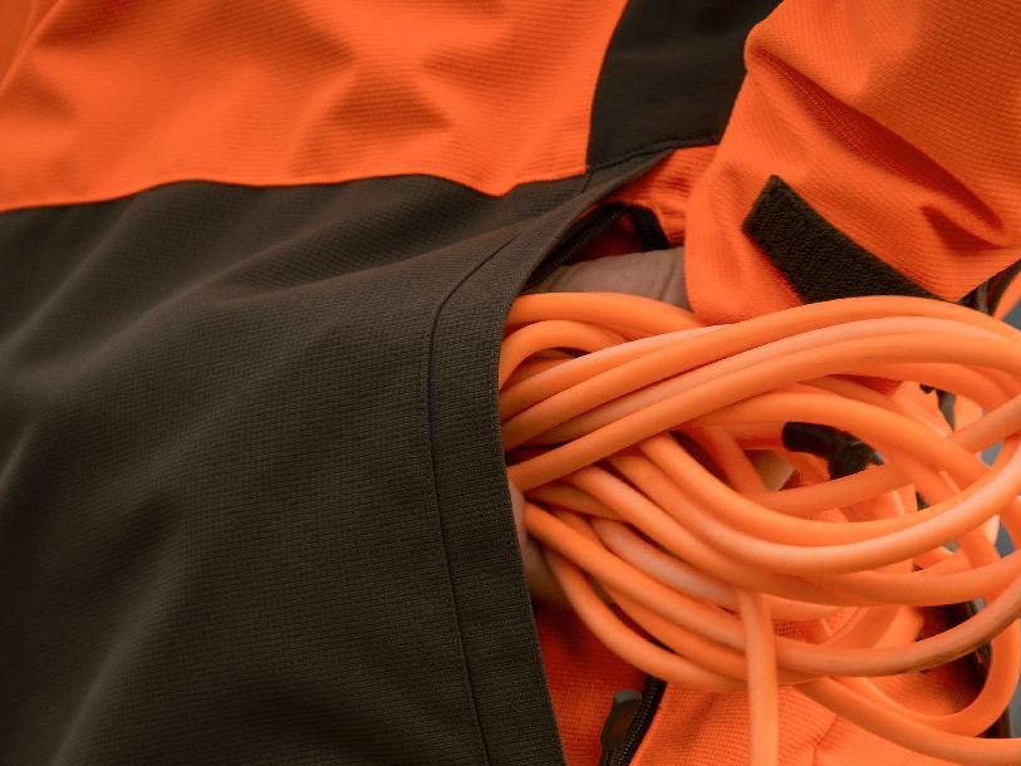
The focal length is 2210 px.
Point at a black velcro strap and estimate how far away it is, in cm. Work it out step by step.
Location: (818, 250)
Opposite edges: (751, 207), (936, 298)
Apparent size = sqrt((936 - 751)**2 + (298 - 207)**2) = 206 px
Real size ~ 6.3 cm
Distance = focal length * real size / apparent size = 2210 * 6.3 / 206 = 67.6 cm
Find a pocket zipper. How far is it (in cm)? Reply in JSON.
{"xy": [617, 750], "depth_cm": 72.9}
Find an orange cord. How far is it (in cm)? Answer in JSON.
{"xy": [816, 538], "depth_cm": 65.5}
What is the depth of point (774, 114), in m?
0.680
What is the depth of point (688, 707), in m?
0.734
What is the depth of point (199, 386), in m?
0.721
